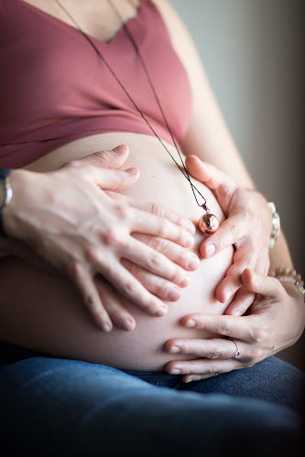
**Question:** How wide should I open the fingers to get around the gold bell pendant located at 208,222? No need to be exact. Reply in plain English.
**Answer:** I'd estimate 2 centimetres.

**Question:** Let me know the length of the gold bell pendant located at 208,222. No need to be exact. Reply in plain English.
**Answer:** close to 3 centimetres

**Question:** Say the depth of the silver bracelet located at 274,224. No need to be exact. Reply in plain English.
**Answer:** It's about 68 centimetres away.

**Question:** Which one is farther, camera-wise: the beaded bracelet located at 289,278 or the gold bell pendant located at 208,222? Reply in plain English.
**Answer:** The beaded bracelet sits farther back.

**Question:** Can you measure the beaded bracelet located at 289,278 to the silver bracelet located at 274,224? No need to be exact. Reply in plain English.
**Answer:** approx 6 centimetres

